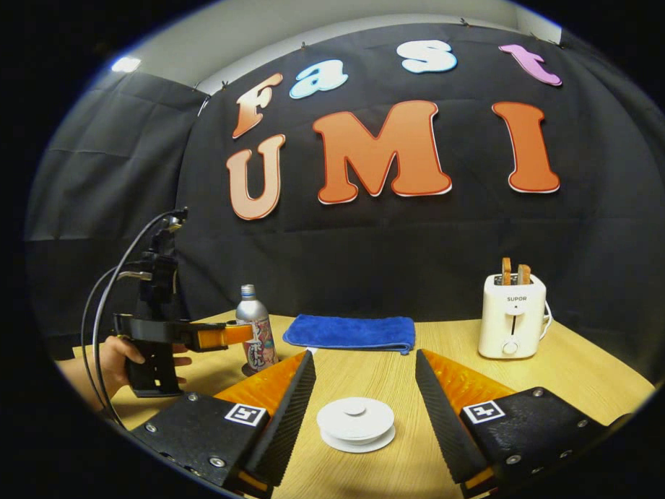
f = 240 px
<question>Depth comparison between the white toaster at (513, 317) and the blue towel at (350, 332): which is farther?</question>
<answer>blue towel</answer>
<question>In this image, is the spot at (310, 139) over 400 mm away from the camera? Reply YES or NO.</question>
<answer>YES</answer>
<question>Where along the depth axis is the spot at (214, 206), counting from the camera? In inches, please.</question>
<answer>35.3</answer>
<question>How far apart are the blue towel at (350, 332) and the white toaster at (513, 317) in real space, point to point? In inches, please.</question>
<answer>15.4</answer>
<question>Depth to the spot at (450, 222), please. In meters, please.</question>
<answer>0.529</answer>
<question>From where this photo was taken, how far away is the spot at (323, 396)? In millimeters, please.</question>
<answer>300</answer>
